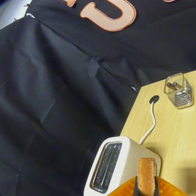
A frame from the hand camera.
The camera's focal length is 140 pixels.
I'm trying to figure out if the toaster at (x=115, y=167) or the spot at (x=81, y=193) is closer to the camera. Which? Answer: toaster at (x=115, y=167)
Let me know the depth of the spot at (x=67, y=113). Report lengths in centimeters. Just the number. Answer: 92.6
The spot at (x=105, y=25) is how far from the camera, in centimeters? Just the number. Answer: 73.6
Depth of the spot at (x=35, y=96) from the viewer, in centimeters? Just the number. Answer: 88.2
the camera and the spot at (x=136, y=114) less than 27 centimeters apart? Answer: Nope.
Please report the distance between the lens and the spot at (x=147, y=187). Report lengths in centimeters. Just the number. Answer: 9.7
